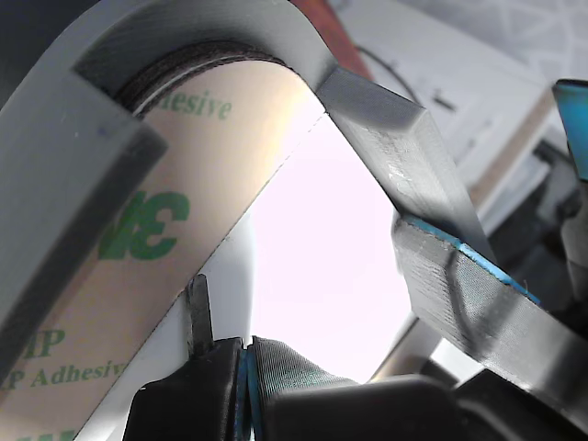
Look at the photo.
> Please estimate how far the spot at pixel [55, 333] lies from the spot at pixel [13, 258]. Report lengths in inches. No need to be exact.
1
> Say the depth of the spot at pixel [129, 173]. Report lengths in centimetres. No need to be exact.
7
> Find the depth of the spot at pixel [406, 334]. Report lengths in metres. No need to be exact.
0.19
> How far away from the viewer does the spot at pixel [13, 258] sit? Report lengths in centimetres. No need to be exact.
7
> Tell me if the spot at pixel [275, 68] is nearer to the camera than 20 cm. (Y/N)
Y
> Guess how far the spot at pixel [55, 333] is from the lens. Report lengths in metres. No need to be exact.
0.09
